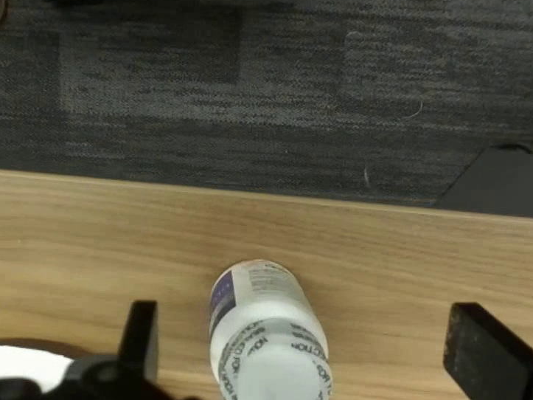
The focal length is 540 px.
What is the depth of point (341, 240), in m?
0.263
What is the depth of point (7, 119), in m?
1.402
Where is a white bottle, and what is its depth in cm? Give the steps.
Position in the image: (275, 379)
Edges: (209, 355), (326, 339)
Size in the image = sqrt((326 - 209)**2 + (355 - 339)**2) = 118 px
Actual size ~ 4.4 cm
Distance from the camera = focal length * actual size / size in the image = 540 * 4.4 / 118 = 20.1 cm
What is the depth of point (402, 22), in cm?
131.9
